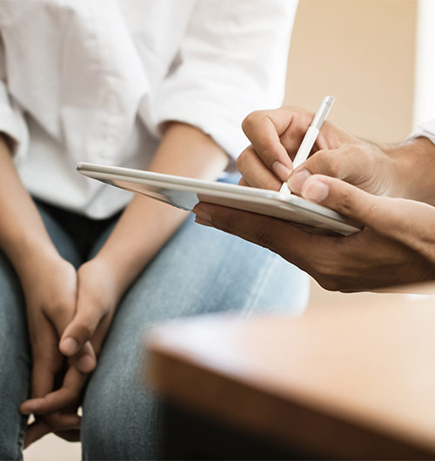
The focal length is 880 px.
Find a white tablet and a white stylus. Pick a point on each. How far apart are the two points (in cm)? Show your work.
White tablet: at (220, 197), depth ≈ 64.2 cm
White stylus: at (311, 136), depth ≈ 80.1 cm
Gap in the image plane ≈ 10.3 cm
Depth gap = 80.1 - 64.2 = 15.9 cm
Distance = sqrt(gap in the image plane^2 + depth gap^2) = sqrt(10.3^2 + 15.9^2) = 18.9 cm
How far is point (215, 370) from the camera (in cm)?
42.9
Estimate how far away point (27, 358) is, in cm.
87.8
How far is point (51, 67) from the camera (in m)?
1.04
